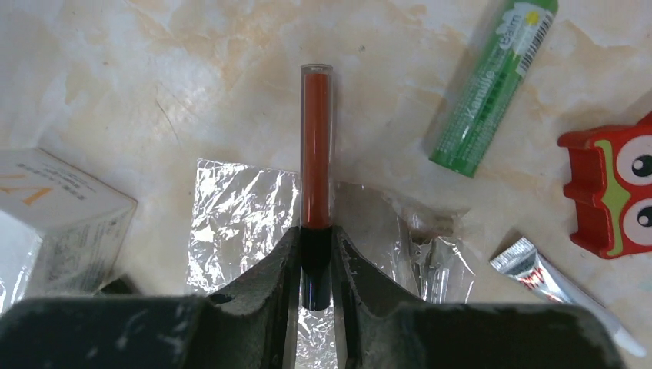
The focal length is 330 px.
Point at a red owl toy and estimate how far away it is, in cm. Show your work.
Position in the image: (611, 184)
Opposite edges: (604, 126), (619, 256)
Size in the image = √((619 − 604)² + (256 − 126)²) = 131 px
Real size ≈ 4.9 cm
Distance from the camera = focal length × real size ÷ size in the image = 330 × 4.9 ÷ 131 = 12.3 cm
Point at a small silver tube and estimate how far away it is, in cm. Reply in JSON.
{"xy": [550, 280], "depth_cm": 13.7}
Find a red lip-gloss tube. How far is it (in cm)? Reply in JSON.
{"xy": [316, 146], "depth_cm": 12.7}
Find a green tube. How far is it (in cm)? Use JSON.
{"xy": [492, 84], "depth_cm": 11.8}
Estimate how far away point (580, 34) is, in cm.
12.7
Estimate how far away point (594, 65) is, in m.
0.129
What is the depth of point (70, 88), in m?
0.153
